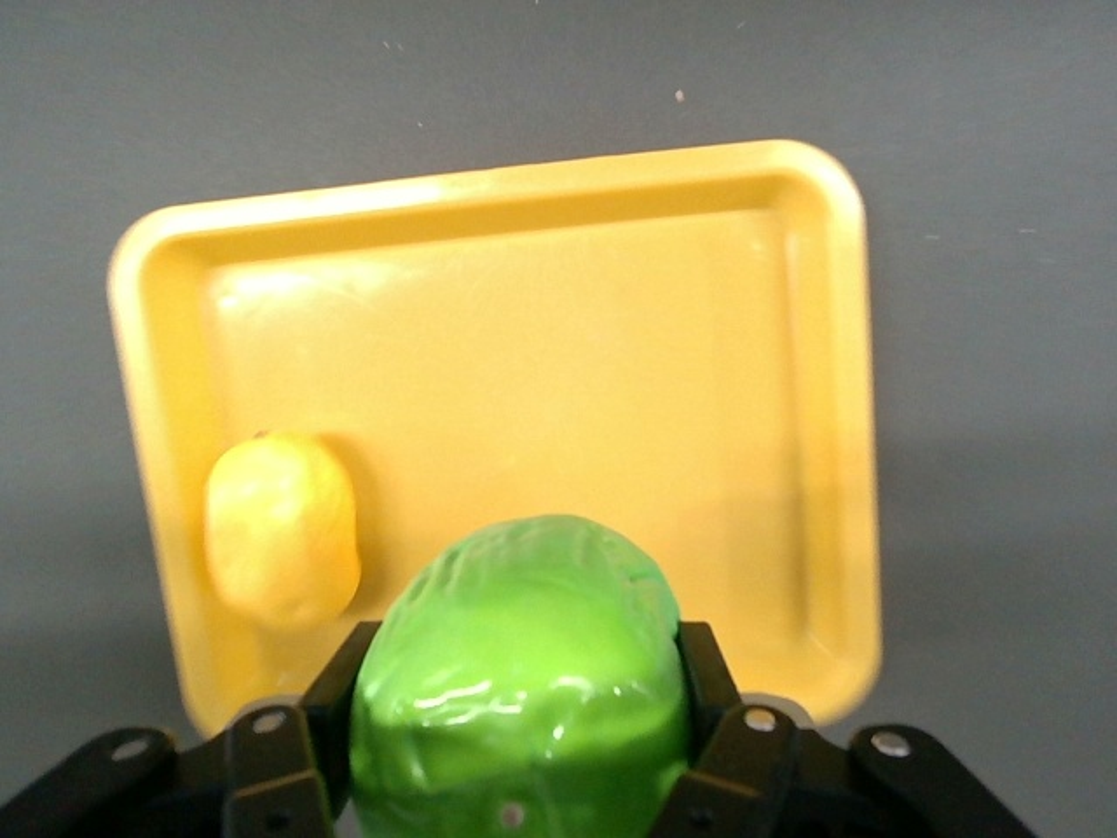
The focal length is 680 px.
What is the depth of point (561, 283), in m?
0.315
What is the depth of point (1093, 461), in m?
0.325
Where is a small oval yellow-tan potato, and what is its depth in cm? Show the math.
Position in the image: (281, 507)
Edges: (272, 433), (289, 629)
Size in the image = sqrt((289 - 272)^2 + (629 - 433)^2) = 197 px
Actual size: about 8.5 cm
Distance from the camera = focal length * actual size / size in the image = 680 * 8.5 / 197 = 29.3 cm
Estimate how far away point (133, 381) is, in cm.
29.5
